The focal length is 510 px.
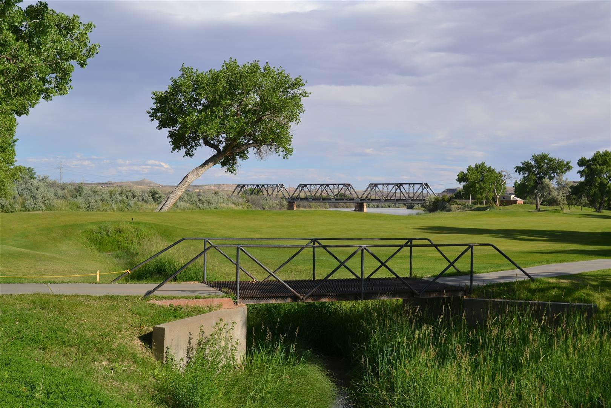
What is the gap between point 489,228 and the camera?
33.8 m

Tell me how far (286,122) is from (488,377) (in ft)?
99.1

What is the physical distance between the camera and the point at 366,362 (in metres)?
8.72

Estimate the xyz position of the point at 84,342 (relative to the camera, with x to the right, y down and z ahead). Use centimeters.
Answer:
(-283, 178, 656)

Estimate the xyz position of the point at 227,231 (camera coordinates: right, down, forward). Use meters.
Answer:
(-4.16, 1.45, 27.44)

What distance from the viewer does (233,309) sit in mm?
8055

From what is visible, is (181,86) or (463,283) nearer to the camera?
(463,283)

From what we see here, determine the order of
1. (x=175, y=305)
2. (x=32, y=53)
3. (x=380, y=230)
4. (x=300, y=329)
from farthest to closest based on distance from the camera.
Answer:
(x=380, y=230)
(x=32, y=53)
(x=300, y=329)
(x=175, y=305)

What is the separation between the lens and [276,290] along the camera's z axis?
9.45 metres

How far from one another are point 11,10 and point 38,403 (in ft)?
46.1

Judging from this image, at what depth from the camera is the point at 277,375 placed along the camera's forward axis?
802 cm

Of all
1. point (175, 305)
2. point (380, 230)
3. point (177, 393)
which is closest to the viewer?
point (177, 393)

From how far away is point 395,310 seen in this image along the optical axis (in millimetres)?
10773

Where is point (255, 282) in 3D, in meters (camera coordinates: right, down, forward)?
(-1.05, 1.65, 10.84)

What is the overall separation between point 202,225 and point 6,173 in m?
16.7

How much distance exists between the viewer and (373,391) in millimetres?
7777

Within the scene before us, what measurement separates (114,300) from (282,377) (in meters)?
2.90

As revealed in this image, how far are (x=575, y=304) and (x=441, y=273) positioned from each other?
2.41m

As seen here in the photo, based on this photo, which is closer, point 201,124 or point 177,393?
point 177,393

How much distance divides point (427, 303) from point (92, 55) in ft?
50.9

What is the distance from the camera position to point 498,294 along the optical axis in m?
10.6

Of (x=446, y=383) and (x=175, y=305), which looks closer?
(x=446, y=383)

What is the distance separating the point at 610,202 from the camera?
258ft
